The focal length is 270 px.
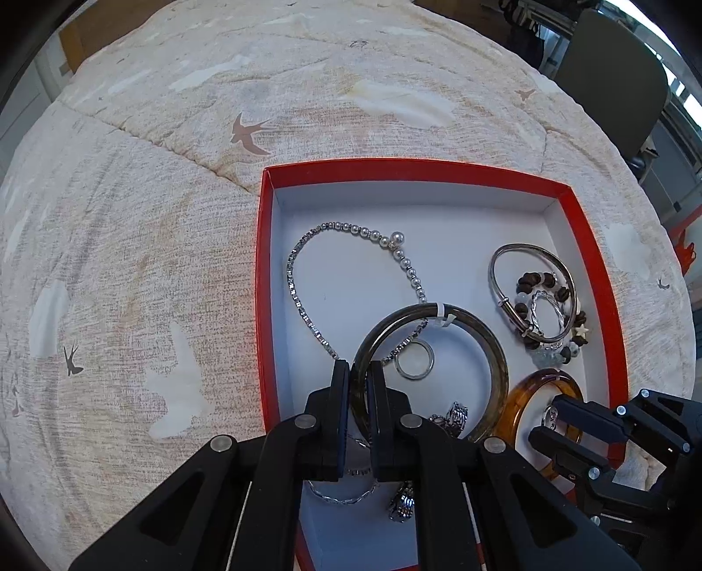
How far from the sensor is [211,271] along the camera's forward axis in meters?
0.129

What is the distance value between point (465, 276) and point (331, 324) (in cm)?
8.0

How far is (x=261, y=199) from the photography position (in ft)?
0.356

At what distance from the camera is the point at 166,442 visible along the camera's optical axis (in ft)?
0.331

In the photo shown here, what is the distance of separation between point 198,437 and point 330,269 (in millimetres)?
111

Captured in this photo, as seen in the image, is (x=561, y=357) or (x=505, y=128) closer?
(x=561, y=357)

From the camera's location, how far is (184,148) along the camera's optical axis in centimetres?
16.0

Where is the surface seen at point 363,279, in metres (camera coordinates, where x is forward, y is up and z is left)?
(0.139, 0.010, -0.003)

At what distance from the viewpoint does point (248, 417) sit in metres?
0.111

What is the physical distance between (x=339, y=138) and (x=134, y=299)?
172 mm

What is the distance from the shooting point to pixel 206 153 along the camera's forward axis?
156mm

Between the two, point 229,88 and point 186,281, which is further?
point 229,88

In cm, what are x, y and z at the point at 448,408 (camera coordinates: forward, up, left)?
(12.3, -5.5, -4.6)

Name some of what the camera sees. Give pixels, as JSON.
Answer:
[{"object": "bead necklace", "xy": [365, 232]}, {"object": "small ring", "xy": [415, 363]}]

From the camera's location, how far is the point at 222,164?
0.152 meters

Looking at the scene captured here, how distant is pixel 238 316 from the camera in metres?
0.124

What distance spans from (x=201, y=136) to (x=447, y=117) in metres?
0.207

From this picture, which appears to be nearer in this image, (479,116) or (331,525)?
(331,525)
